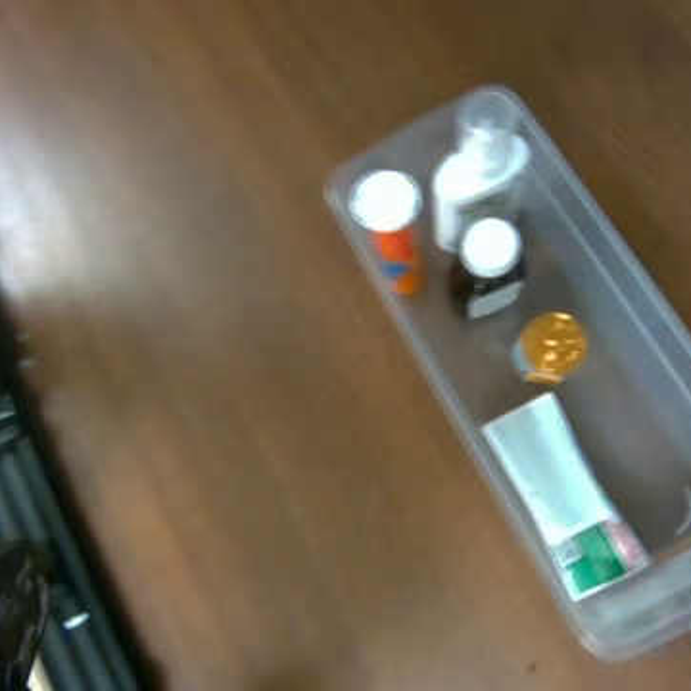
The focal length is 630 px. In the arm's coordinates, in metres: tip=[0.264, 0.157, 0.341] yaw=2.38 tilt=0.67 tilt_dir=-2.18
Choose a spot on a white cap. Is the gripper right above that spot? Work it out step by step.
White cap: at (490, 252)
Going straight down, the gripper lands at: (410, 507)
Error right in the picture ≈ 0.051 m
Error up in the picture ≈ 0.142 m
Picture right, in the arm's axes = (cos(yaw), sin(yaw)) = (cos(2.38), sin(2.38)) = (-0.724, 0.690)
Picture up, in the arm's axes = (-sin(yaw), cos(yaw)) = (-0.690, -0.724)
Move = error right * picture right + error up * picture up = 0.051 * (-0.724, 0.690) + 0.142 * (-0.690, -0.724) = (-0.135, -0.068) m
Goal = tip + move = (0.264, 0.157) + (-0.135, -0.068) = (0.129, 0.089) m
Distance to move = sqrt((-0.135)^2 + (-0.068)^2) = 0.151 m
Lined up (within 0.02 m)? 0.151 >= 0.02, so no
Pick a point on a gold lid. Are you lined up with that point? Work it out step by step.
Gold lid: at (553, 336)
Going straight down, the gripper lands at: (410, 507)
Error right in the picture ≈ 0.095 m
Error up in the picture ≈ 0.108 m
Picture right, in the arm's axes = (cos(yaw), sin(yaw)) = (cos(2.38), sin(2.38)) = (-0.724, 0.690)
Picture up, in the arm's axes = (-sin(yaw), cos(yaw)) = (-0.690, -0.724)
Move = error right * picture right + error up * picture up = 0.095 * (-0.724, 0.690) + 0.108 * (-0.690, -0.724) = (-0.143, -0.013) m
Goal = tip + move = (0.264, 0.157) + (-0.143, -0.013) = (0.121, 0.144) m
Distance to move = sqrt((-0.143)^2 + (-0.013)^2) = 0.144 m
Lined up (within 0.02 m)? 0.144 >= 0.02, so no
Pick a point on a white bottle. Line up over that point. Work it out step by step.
White bottle: at (476, 179)
Going straight down, the gripper lands at: (410, 507)
Error right in the picture ≈ 0.047 m
Error up in the picture ≈ 0.194 m
Picture right, in the arm's axes = (cos(yaw), sin(yaw)) = (cos(2.38), sin(2.38)) = (-0.724, 0.690)
Picture up, in the arm's axes = (-sin(yaw), cos(yaw)) = (-0.690, -0.724)
Move = error right * picture right + error up * picture up = 0.047 * (-0.724, 0.690) + 0.194 * (-0.690, -0.724) = (-0.168, -0.108) m
Goal = tip + move = (0.264, 0.157) + (-0.168, -0.108) = (0.096, 0.049) m
Distance to move = sqrt((-0.168)^2 + (-0.108)^2) = 0.200 m
Already lined up (within 0.02 m)? 0.200 >= 0.02, so no
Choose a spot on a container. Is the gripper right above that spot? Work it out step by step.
Container: at (686, 467)
Going straight down, the gripper lands at: (410, 507)
Error right in the picture ≈ 0.186 m
Error up in the picture ≈ 0.027 m
Picture right, in the arm's axes = (cos(yaw), sin(yaw)) = (cos(2.38), sin(2.38)) = (-0.724, 0.690)
Picture up, in the arm's axes = (-sin(yaw), cos(yaw)) = (-0.690, -0.724)
Move = error right * picture right + error up * picture up = 0.186 * (-0.724, 0.690) + 0.027 * (-0.690, -0.724) = (-0.153, 0.109) m
Goal = tip + move = (0.264, 0.157) + (-0.153, 0.109) = (0.111, 0.266) m
Distance to move = sqrt((-0.153)^2 + 0.109^2) = 0.188 m
Lined up (within 0.02 m)? 0.188 >= 0.02, so no
